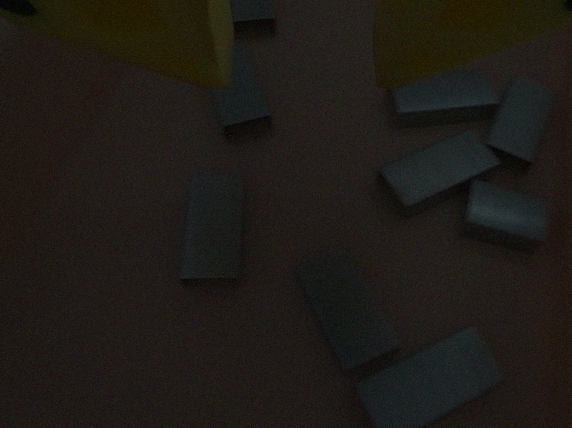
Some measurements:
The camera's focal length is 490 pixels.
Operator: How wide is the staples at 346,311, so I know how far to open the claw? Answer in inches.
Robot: 0.5 in
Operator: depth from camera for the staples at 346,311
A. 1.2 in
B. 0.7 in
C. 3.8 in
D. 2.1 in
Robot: C. 3.8 in
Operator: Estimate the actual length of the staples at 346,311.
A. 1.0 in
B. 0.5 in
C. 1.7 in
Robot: A. 1.0 in
